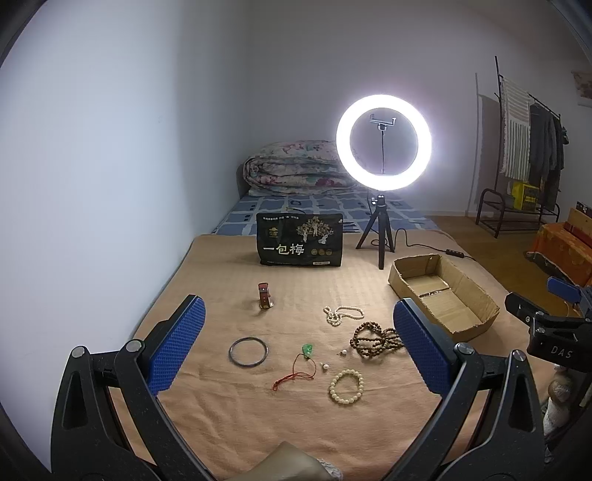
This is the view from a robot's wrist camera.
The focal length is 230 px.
**For this image, determine the depth of point [323, 151].
1: 531.7 centimeters 2: 260.5 centimeters 3: 127.6 centimeters 4: 1085.2 centimeters**
3: 127.6 centimeters

**Tell me which of point [393, 406] and point [405, 307] sits nearer to the lens.
1: point [405, 307] 2: point [393, 406]**
1: point [405, 307]

**So how far away from us is point [382, 111] in this picture?
1: 51.1 centimeters 2: 35.0 centimeters**
1: 51.1 centimeters

**How far away from the viewer does point [265, 234] sit?
1: 62.5 centimeters 2: 36.2 centimeters**
1: 62.5 centimeters

**Of point [167, 181] and point [398, 71], which one is farther from the camera?
1: point [167, 181] 2: point [398, 71]**
2: point [398, 71]

